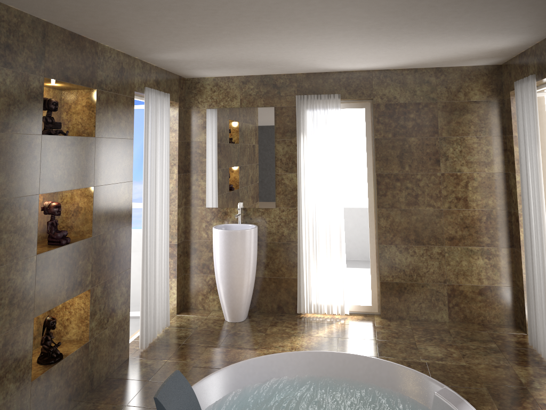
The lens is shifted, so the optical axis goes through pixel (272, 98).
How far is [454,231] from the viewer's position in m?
4.54

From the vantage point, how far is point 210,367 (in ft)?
10.9

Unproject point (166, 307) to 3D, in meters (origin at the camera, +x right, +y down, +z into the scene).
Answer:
(-1.01, 1.98, 4.39)

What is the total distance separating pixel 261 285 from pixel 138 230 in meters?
1.40

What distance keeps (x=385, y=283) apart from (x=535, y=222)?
157 cm

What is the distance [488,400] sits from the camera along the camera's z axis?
2.84 metres

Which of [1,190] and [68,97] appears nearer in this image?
[1,190]

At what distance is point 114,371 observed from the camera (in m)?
3.55

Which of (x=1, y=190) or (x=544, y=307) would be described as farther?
(x=544, y=307)

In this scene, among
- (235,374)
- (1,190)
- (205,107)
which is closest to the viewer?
(1,190)

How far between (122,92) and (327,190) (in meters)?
2.28

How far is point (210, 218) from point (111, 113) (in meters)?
1.90

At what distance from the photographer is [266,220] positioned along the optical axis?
16.0 ft

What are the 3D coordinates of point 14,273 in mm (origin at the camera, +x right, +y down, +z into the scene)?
(-1441, 971, 2565)

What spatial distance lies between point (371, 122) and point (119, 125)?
8.45 feet

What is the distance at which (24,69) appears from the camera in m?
2.69

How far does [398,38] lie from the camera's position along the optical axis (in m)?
3.47

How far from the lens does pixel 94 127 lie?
134 inches

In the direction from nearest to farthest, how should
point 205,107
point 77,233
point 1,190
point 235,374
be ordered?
point 1,190, point 235,374, point 77,233, point 205,107

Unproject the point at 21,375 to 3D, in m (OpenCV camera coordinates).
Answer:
(-1.42, 1.55, 2.59)

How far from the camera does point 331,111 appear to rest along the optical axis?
4.85 meters

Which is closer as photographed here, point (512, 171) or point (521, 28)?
point (521, 28)

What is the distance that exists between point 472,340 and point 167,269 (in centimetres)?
283
